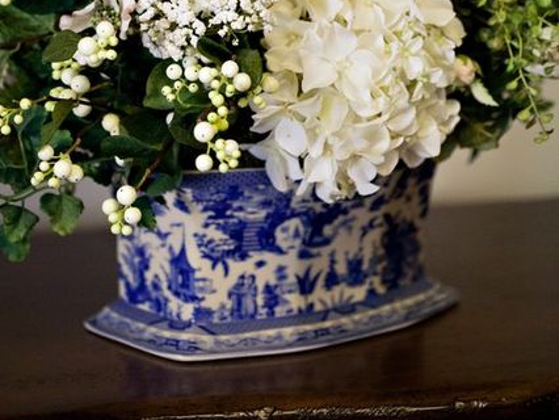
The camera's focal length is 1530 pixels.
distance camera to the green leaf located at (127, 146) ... 0.94m
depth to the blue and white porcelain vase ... 1.02m
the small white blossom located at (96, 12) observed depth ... 0.93m
